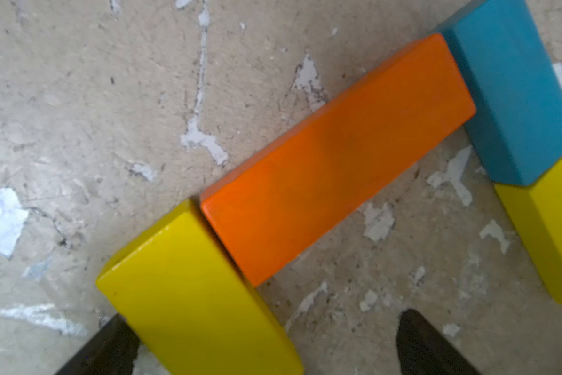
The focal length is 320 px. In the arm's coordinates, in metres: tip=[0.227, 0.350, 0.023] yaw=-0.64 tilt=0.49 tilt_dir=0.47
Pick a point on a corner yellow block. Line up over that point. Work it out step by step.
Corner yellow block: pixel (200, 308)
Spot straight below the gripper: (265, 329)
Error right in the image ~ -0.019 m
Error up in the image ~ 0.009 m
Image right, in the arm's axes = (cos(yaw), sin(yaw)) = (cos(-0.64), sin(-0.64)) = (0.802, -0.597)
Image up, in the arm's axes = (-sin(yaw), cos(yaw)) = (0.597, 0.802)
Move = error right * image right + error up * image up = -0.019 * (0.802, -0.597) + 0.009 * (0.597, 0.802) = (-0.010, 0.019) m
Target = tip + move = (0.227, 0.350) + (-0.010, 0.019) = (0.217, 0.369) m
Length of the move = sqrt((-0.010)**2 + 0.019**2) = 0.021 m
Lined up to begin with (within 0.02 m)? 0.021 >= 0.02, so no
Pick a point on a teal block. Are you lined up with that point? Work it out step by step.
Teal block: pixel (510, 87)
Spot straight below the gripper: (265, 329)
Error right in the image ~ 0.082 m
Error up in the image ~ 0.070 m
Image right, in the arm's axes = (cos(yaw), sin(yaw)) = (cos(-0.64), sin(-0.64)) = (0.802, -0.597)
Image up, in the arm's axes = (-sin(yaw), cos(yaw)) = (0.597, 0.802)
Move = error right * image right + error up * image up = 0.082 * (0.802, -0.597) + 0.070 * (0.597, 0.802) = (0.108, 0.007) m
Target = tip + move = (0.227, 0.350) + (0.108, 0.007) = (0.335, 0.357) m
Length of the move = sqrt(0.108**2 + 0.007**2) = 0.108 m
Lined up (within 0.02 m)? 0.108 >= 0.02, so no
